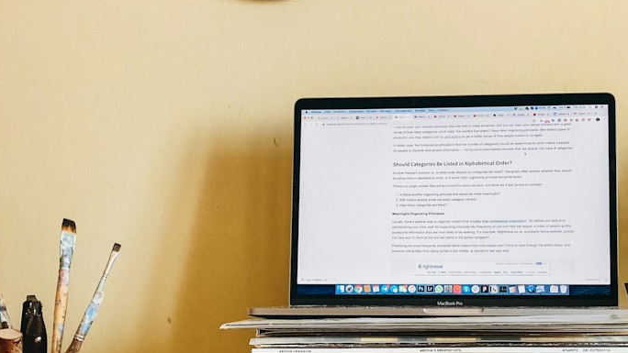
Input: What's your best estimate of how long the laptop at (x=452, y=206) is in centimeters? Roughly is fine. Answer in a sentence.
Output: It comes to about 30 cm.
